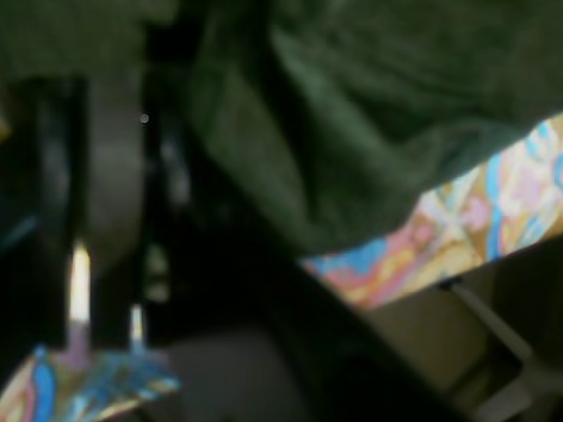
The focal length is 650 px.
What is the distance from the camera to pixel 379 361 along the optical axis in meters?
0.07

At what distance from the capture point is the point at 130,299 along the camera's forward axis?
0.10m

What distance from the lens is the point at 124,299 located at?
0.10 metres

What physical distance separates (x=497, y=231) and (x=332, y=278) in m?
0.08

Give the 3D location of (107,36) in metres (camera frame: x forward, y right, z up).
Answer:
(0.116, -0.032, 0.033)

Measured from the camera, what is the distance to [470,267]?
0.25 metres

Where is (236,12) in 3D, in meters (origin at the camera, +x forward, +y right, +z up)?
(0.128, -0.009, 0.039)

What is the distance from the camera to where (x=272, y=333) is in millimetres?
70

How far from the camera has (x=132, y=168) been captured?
0.09 m

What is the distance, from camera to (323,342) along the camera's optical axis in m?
0.07

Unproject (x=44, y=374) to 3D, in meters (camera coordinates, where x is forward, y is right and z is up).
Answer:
(0.148, -0.055, -0.039)

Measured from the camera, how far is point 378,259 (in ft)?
0.71

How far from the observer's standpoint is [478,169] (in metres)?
0.24
